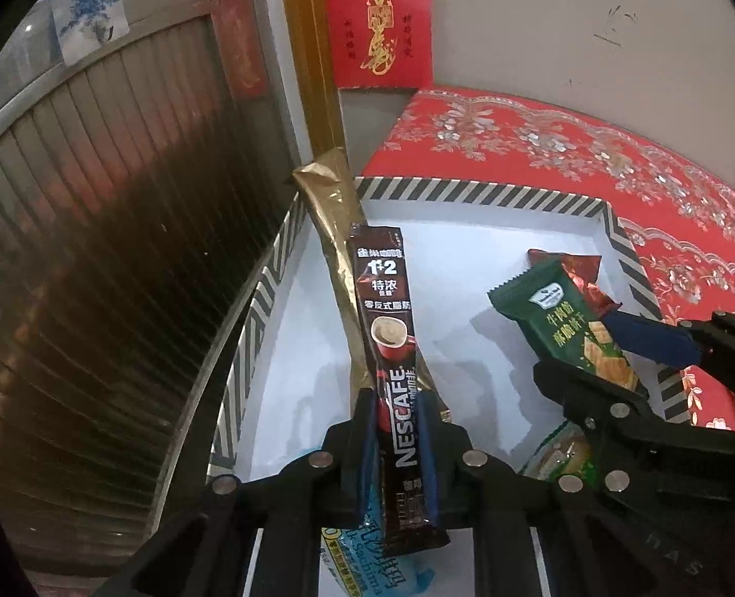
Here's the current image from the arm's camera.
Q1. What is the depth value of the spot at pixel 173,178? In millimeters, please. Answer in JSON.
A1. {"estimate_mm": 296}

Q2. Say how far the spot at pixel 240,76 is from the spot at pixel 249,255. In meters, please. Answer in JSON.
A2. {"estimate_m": 0.279}

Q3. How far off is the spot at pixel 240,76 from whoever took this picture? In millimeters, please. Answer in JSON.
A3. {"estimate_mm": 337}

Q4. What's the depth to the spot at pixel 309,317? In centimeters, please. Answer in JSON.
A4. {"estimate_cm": 18.3}

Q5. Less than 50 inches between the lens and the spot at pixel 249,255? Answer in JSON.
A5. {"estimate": true}

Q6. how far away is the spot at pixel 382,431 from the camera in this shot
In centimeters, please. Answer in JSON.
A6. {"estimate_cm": 11.1}

